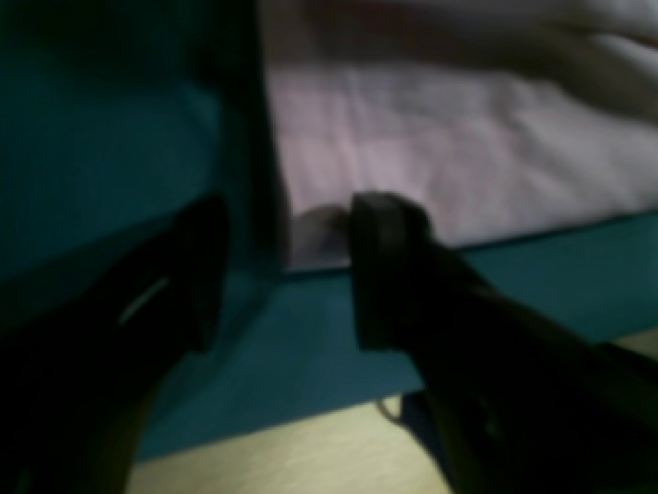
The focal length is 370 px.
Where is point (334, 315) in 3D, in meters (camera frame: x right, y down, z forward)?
(0.002, 0.026, 0.140)

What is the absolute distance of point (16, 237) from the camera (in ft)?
0.320

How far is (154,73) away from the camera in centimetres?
10.5

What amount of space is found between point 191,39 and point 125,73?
2.2 cm

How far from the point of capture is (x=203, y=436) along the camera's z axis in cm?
12.8

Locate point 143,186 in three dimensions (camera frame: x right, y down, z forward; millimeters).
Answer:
(-56, -18, 108)

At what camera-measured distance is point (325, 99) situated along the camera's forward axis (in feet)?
0.403

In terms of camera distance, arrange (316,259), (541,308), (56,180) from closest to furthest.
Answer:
(56,180) < (316,259) < (541,308)

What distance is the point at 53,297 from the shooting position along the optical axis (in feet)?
0.339

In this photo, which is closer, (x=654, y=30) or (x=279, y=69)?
(x=279, y=69)

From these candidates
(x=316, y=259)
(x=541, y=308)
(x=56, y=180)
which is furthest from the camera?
(x=541, y=308)

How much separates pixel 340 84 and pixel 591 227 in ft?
0.464

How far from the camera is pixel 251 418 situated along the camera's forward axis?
135mm

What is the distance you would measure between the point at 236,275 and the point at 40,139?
68 mm

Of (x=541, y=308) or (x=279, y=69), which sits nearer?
(x=279, y=69)

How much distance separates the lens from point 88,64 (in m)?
0.098

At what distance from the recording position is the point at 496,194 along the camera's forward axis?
0.152 m

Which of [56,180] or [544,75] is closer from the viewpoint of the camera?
[56,180]

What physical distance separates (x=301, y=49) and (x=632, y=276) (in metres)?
0.202

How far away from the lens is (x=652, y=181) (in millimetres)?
183

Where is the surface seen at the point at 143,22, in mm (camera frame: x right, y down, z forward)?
(-53, -64, 102)

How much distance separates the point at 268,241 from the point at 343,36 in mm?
69
